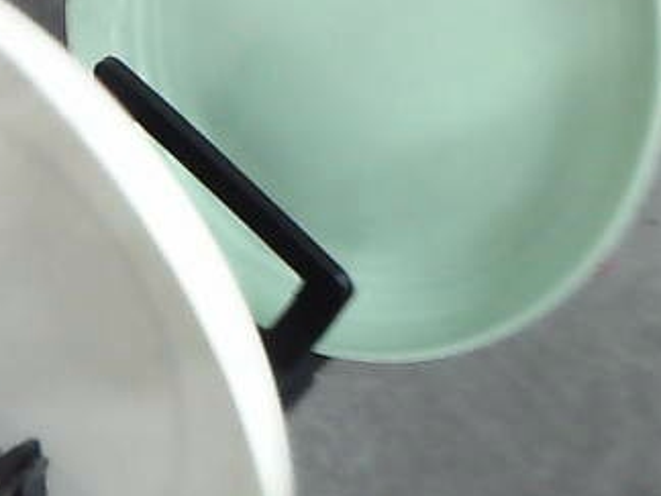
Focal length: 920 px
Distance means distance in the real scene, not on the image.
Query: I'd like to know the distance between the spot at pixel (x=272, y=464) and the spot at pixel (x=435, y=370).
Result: about 22.0 centimeters
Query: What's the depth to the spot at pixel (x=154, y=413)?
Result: about 19.5 centimeters
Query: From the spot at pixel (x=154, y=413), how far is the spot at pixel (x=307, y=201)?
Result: about 14.5 centimeters
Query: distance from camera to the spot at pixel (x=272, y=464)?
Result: about 15.2 centimeters
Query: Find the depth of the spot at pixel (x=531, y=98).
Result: about 28.8 centimeters
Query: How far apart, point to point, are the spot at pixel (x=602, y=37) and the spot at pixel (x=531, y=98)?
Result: about 2.9 centimeters
